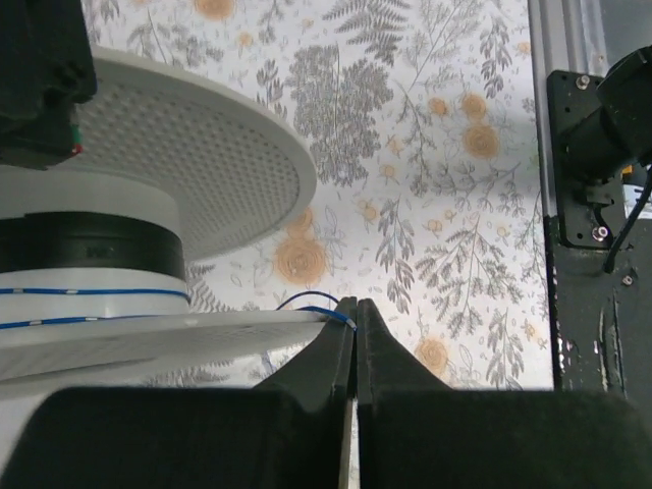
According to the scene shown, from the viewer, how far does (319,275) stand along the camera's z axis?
0.388m

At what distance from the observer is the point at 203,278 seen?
1.244ft

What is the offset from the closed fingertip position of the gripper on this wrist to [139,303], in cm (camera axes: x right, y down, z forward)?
(-7.3, -0.1, 0.3)

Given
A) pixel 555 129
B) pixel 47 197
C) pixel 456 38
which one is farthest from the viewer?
pixel 456 38

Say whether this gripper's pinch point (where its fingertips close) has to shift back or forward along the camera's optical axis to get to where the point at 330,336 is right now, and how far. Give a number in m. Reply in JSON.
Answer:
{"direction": "back", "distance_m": 0.043}

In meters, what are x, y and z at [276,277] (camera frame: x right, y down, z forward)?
(-0.042, 0.029, 0.384)

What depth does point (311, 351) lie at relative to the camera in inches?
3.79

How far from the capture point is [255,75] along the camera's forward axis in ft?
1.431

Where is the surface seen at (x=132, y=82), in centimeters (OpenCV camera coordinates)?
(-4.9, -4.1, 11.5)

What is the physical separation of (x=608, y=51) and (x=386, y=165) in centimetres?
31.7

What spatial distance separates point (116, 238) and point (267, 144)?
0.194 feet

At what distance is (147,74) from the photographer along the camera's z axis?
114 millimetres

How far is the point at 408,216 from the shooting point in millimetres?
409

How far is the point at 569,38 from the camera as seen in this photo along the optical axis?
1.591 feet

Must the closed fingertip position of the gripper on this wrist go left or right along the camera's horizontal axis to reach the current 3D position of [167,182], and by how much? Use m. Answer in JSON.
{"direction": "left", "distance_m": 0.069}

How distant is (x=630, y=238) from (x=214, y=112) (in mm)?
443

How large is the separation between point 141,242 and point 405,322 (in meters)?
0.271

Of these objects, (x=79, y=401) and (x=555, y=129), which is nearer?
(x=79, y=401)

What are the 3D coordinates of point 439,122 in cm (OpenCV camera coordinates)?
(11.7, -12.4, 44.0)

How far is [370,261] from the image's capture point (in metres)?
0.395

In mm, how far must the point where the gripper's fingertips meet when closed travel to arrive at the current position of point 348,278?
241

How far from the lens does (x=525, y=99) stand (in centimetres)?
45.8

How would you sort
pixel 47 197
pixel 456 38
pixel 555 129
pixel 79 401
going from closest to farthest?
pixel 79 401, pixel 47 197, pixel 555 129, pixel 456 38

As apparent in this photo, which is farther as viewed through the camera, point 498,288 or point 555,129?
point 555,129

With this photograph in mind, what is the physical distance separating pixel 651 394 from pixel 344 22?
0.476m

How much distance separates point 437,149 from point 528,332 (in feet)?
0.645

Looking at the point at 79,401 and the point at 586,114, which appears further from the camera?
the point at 586,114
